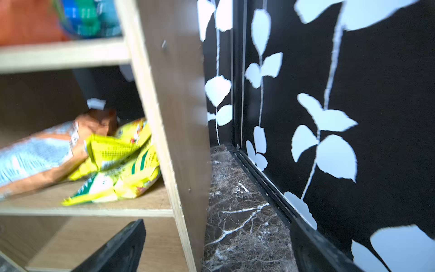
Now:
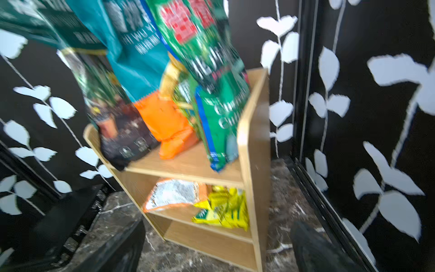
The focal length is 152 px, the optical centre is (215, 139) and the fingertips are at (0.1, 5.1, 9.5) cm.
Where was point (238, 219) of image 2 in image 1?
[142, 169]
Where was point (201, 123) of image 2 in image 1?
out of view
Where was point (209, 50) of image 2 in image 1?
out of view
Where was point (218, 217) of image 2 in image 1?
[112, 182]
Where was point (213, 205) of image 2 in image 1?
[100, 158]
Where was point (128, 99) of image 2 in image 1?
out of view
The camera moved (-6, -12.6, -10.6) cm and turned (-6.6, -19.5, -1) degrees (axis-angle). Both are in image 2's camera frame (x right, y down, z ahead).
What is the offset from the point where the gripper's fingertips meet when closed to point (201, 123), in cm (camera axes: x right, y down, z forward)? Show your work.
In image 1: out of view, so can't triangulate
Depth ≈ 21.7 cm
Right of the camera ≈ -1.9 cm
Down from the camera ≈ -2.1 cm
From the fingertips = (right, down, depth) − fingertips = (-1.9, -2.1, 21.7) − (0.1, 5.1, 9.5) = (-2.0, -7.2, 12.2) cm
Between the fingers? no
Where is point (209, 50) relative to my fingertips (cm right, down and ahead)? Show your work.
In image 1: out of view, so can't triangulate
Depth ≈ 17.4 cm
Right of the camera ≈ -0.6 cm
Down from the camera ≈ -9.5 cm
From the fingertips = (right, down, depth) − fingertips = (-0.6, -9.5, 17.4) − (0.1, 5.1, 9.5) = (-0.7, -14.6, 7.9) cm
Between the fingers? no
